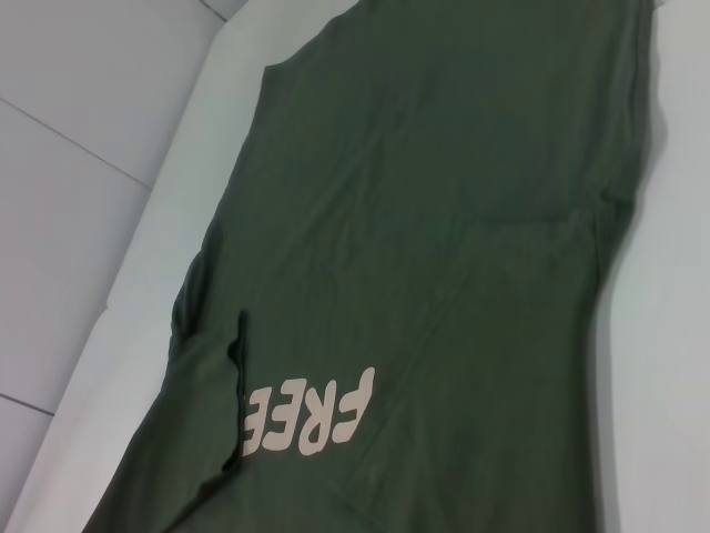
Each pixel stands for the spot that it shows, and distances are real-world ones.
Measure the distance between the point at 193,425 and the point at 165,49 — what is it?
2.696 feet

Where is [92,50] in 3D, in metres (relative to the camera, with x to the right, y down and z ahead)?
(-0.433, -0.352, 1.094)

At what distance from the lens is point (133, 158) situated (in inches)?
43.35

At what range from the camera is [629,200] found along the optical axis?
339mm

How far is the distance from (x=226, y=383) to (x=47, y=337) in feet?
1.644

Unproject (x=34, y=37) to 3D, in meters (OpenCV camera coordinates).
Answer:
(-0.499, -0.354, 1.036)

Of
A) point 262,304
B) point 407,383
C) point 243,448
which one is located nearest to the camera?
point 407,383

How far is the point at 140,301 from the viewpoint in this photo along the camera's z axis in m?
0.864

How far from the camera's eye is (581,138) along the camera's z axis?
379mm

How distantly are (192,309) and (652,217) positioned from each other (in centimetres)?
47.6

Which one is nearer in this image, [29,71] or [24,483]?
[24,483]

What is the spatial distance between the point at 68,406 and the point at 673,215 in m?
0.801

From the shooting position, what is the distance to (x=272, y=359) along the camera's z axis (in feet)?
1.742

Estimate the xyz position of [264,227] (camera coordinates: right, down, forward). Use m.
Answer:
(-0.096, -0.042, 0.667)

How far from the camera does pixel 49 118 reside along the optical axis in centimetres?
102.6

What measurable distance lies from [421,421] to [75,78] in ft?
3.046

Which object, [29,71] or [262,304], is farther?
[29,71]

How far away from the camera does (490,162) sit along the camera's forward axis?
0.437m

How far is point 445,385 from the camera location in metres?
0.370

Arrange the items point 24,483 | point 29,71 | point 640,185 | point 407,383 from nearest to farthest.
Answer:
point 640,185 → point 407,383 → point 24,483 → point 29,71

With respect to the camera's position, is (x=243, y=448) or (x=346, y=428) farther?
(x=243, y=448)

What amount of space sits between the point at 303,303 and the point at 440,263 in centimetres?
15.0

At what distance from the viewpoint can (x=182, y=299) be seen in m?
0.689
